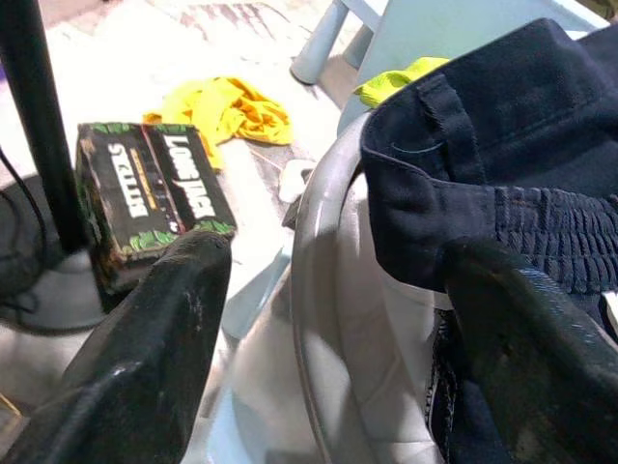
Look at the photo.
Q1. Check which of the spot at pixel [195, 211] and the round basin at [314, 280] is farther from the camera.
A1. the spot at pixel [195, 211]

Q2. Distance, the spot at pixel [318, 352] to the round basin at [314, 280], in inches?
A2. ~1.0 inches

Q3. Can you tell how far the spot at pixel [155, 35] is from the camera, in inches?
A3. ~39.1 inches

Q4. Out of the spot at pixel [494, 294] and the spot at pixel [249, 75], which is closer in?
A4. the spot at pixel [494, 294]

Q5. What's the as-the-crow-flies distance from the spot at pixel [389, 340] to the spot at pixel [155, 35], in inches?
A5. ~43.5 inches

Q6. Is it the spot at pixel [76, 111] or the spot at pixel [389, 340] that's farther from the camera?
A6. the spot at pixel [76, 111]

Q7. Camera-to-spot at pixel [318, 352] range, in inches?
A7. ~5.3 inches

